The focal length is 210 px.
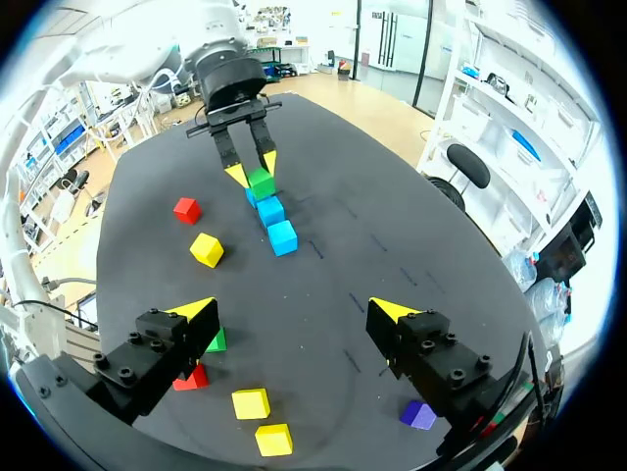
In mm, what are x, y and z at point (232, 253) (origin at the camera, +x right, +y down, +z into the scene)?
(-93, 34, 274)

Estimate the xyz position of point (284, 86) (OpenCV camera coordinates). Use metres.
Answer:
(-0.279, -2.491, 3.007)

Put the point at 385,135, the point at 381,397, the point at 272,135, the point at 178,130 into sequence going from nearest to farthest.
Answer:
the point at 381,397, the point at 272,135, the point at 178,130, the point at 385,135

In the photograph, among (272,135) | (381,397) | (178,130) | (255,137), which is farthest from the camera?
(178,130)

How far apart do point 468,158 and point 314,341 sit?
1.164m

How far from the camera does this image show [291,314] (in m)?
0.226

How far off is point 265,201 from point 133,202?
315 millimetres

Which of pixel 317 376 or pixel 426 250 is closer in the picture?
pixel 317 376

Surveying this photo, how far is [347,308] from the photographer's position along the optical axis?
229 millimetres

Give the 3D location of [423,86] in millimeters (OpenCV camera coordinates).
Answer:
(2151, -2486, 2496)

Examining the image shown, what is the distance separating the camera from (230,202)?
330 mm

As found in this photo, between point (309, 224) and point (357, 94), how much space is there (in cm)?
346.2

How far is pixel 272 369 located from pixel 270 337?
3.9 cm

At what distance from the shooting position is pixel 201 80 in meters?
0.171

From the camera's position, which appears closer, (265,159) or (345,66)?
(265,159)

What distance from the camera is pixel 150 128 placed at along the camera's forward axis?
187.8 centimetres

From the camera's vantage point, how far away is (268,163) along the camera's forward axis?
267 millimetres

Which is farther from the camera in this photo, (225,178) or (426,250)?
(225,178)

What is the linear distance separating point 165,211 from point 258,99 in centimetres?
25.3

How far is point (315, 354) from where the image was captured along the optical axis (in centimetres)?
19.7

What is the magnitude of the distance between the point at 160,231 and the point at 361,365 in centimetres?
35.7

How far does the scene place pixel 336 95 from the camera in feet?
8.876

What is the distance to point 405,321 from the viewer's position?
6.9 centimetres
